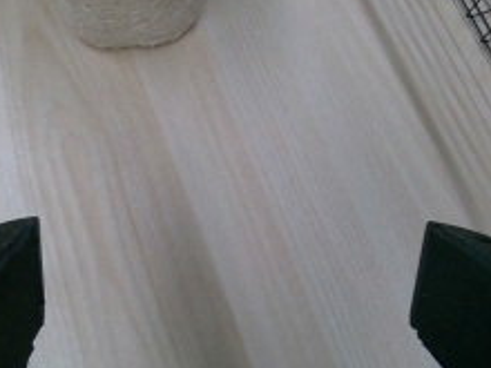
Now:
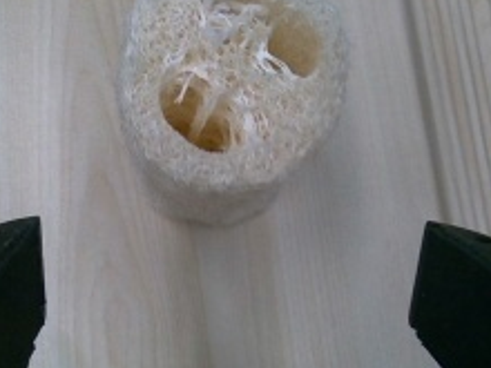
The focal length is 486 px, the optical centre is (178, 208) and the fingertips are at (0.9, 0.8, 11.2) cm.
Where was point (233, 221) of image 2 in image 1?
[166, 39]
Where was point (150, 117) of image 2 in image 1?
out of view
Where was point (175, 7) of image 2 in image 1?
out of view
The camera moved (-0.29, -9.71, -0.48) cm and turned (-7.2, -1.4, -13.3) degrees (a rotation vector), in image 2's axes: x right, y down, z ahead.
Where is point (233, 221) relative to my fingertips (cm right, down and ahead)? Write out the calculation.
Match in image 1: (166, 39)
Lens distortion: small
Corrected for the turn = (166, 39) rotated by (7.2, 1.4, 13.3) degrees = (226, -29)
Disparity in y = -29 - 221 = -250 px
Pixels from centre = -29 - 208 = -237 px
Depth = (focal length × move down - pixels from centre × move ahead) / disparity = (486 × (-9.71) - (-237) × (-0.48)) / (-250) = (-4719.06 - 113.76) / (-250) = -4832.82 / (-250) = 19.3 cm
Right of the camera = (x - centre x) × depth / focal length = (233 - 178) × 19.3 / 486 = 2.2 cm
Down from the camera = (y - centre y) × depth / focal length = (221 - 208) × 19.3 / 486 = 0.5 cm
From the fingertips = (right, down, depth) - fingertips = (2.2, 0.5, 19.3) - (0.9, 0.8, 11.2) = (1.3, -0.3, 8.1) cm
Would the fingertips close on that exact spot? no
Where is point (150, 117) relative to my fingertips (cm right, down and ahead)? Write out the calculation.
Match in image 1: out of view, so can't triangulate
Depth ≈ 11.9 cm
Right of the camera = (x - centre x) × depth / focal length = (150 - 178) × 11.9 / 486 = -0.7 cm
Down from the camera = (y - centre y) × depth / focal length = (117 - 208) × 11.9 / 486 = -2.2 cm
From the fingertips = (right, down, depth) - fingertips = (-0.7, -2.2, 11.9) - (0.9, 0.8, 11.2) = (-1.6, -3.0, 0.7) cm
Would the fingertips close on that exact spot? no
